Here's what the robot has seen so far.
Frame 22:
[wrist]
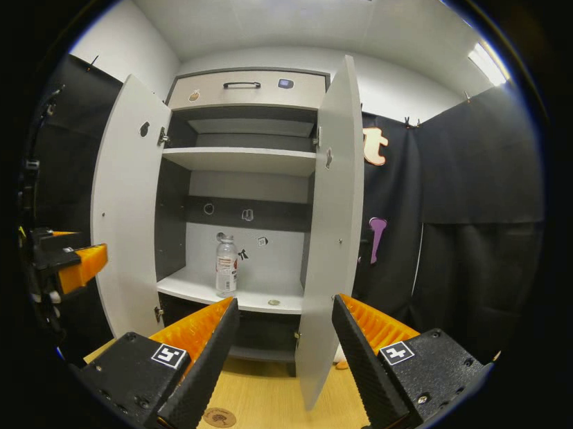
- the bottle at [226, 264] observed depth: 50.6 centimetres
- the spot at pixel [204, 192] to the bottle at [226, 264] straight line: 33.5 centimetres
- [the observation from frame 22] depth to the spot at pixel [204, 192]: 69.8 centimetres
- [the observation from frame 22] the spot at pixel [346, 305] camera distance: 12.4 centimetres
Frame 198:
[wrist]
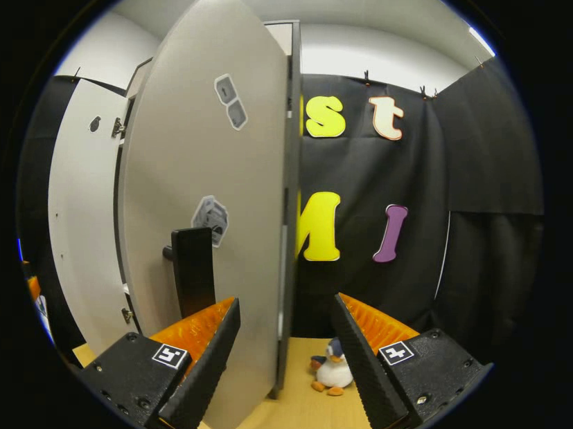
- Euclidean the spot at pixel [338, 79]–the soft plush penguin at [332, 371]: 127.9 centimetres
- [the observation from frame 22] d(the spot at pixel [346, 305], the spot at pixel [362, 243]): 96.6 centimetres
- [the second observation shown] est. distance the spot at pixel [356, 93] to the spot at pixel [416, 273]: 99.6 centimetres
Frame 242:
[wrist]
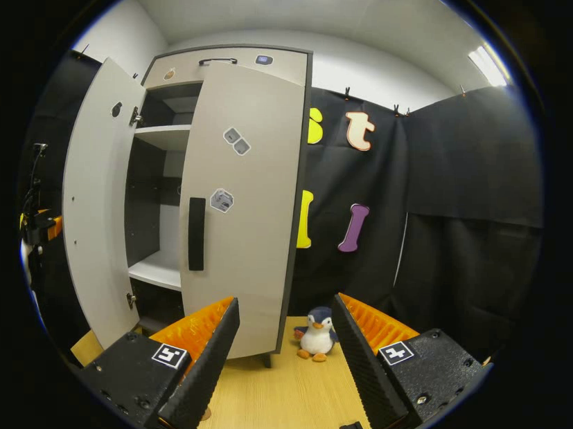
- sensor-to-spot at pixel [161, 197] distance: 63.2 centimetres
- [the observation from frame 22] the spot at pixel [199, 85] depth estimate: 47.7 centimetres
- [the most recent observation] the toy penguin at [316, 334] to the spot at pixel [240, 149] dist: 64.0 centimetres
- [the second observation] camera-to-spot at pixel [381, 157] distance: 78.2 centimetres
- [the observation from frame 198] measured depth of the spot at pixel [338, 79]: 76.6 centimetres
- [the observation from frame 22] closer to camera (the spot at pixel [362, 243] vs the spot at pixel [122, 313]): The spot at pixel [122, 313]
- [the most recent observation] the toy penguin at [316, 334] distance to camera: 56.1 centimetres
